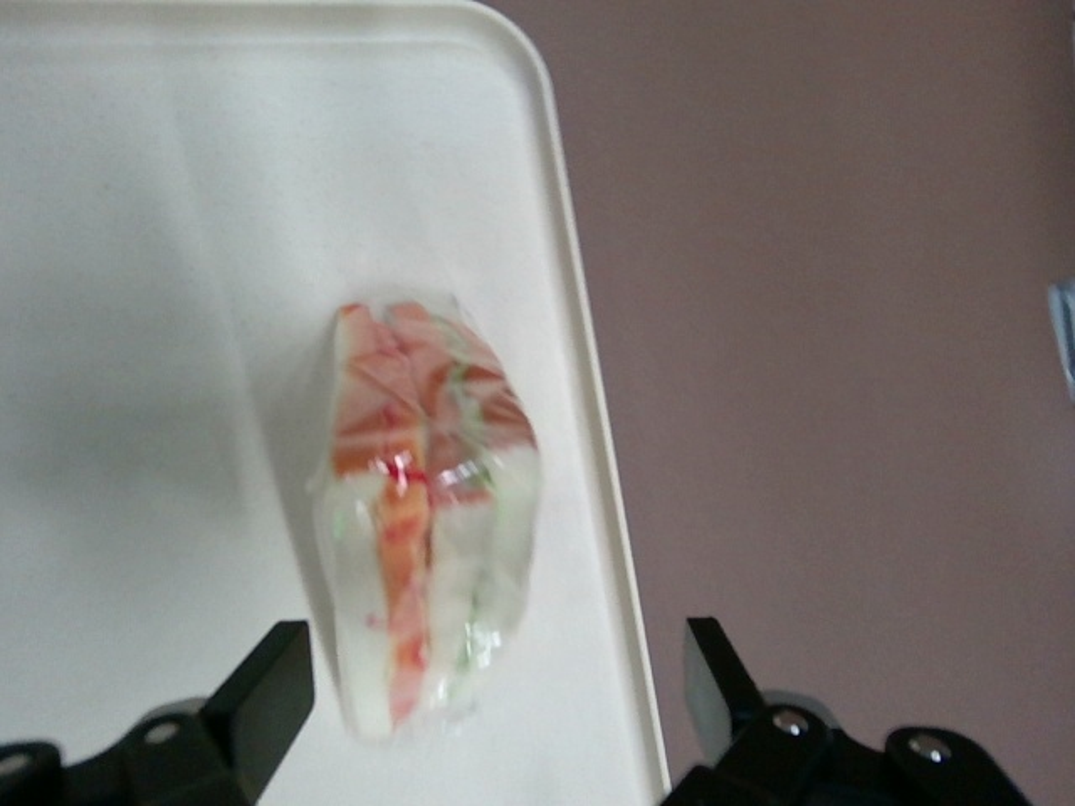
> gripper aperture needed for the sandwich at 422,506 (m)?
0.064 m
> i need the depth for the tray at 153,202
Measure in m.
0.210 m
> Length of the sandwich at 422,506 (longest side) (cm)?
14.5 cm
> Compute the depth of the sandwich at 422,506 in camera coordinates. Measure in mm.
175 mm
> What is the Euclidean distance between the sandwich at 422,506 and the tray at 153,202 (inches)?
5.4 in
